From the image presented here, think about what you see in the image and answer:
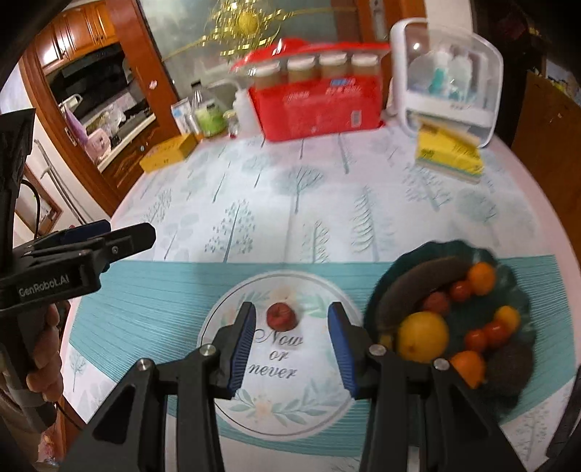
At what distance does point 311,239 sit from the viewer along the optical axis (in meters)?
0.30

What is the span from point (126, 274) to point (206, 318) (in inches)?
8.93

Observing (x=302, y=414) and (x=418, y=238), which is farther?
(x=418, y=238)

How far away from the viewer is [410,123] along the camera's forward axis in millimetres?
386

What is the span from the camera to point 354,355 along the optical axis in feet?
0.25

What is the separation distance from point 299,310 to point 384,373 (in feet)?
0.62

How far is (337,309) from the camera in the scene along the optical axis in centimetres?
11.0

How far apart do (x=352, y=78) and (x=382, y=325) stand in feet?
1.44

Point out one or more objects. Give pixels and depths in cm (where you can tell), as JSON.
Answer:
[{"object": "dark banana", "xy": [418, 287], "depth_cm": 19.7}, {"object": "yellow citrus", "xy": [423, 337], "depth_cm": 15.6}, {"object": "small red fruit", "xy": [280, 316], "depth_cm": 22.1}, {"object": "tablecloth", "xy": [276, 363], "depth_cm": 21.8}, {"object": "dark green dish", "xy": [506, 271]}]

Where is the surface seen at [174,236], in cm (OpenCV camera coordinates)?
(-21.5, -2.4, 36.7)

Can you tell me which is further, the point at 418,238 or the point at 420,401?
the point at 418,238

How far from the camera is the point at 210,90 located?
18.27 inches

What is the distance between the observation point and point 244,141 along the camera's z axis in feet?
1.72

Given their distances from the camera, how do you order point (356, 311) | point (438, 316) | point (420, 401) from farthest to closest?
1. point (356, 311)
2. point (438, 316)
3. point (420, 401)

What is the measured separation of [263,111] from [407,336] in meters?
0.47

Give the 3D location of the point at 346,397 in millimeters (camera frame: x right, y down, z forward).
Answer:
(56, 149, 183)

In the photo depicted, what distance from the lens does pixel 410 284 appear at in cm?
19.9

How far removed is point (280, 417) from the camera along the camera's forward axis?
18.2cm
